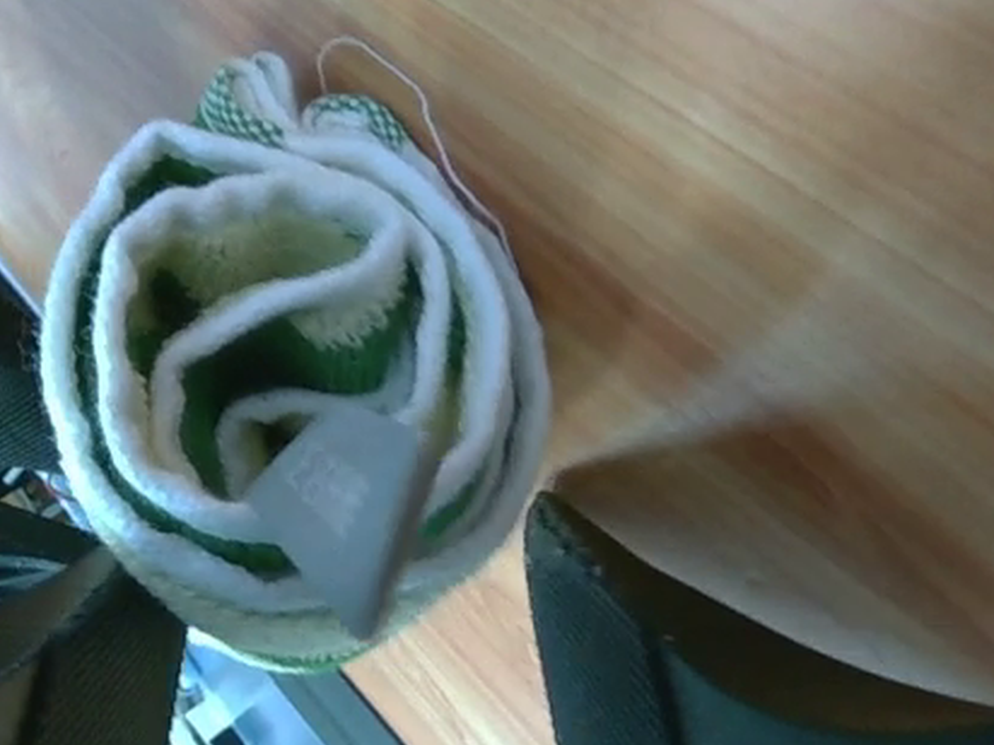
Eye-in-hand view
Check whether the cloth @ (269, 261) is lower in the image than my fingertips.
No.
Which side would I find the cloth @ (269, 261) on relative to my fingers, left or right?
Left.
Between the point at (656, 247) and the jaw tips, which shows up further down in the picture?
The jaw tips.
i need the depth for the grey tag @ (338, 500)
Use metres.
Around 0.10 meters.
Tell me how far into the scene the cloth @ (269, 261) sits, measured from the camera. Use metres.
Around 0.12 meters.
